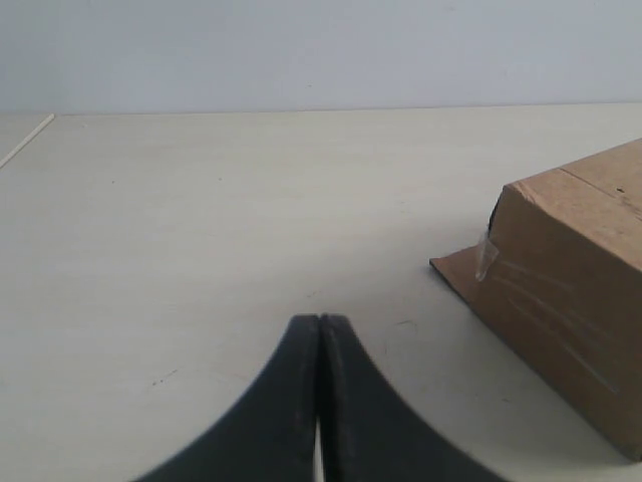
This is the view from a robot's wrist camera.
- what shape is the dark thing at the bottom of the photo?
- it's roughly a triangle that narrows to a blunt tip at the top.
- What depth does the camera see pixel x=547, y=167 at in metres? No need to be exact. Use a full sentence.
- Seen from the camera, pixel x=547, y=167 lies at a depth of 0.54 meters.
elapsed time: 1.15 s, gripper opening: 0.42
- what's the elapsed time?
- 1.15 s
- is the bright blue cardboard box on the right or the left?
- it's on the right, but it's brown
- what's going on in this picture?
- a pale, mostly bare surface has a brown cardboard box at the right, with a dark pointed shape sticking up from the bottom edge.
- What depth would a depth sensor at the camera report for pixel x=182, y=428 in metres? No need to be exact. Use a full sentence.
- Pixel x=182, y=428 appears at a camera distance of 0.30 meters.
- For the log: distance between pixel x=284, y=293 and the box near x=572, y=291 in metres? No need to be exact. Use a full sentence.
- Taking depth into account, pixel x=284, y=293 and the box near x=572, y=291 are 0.20 meters apart.
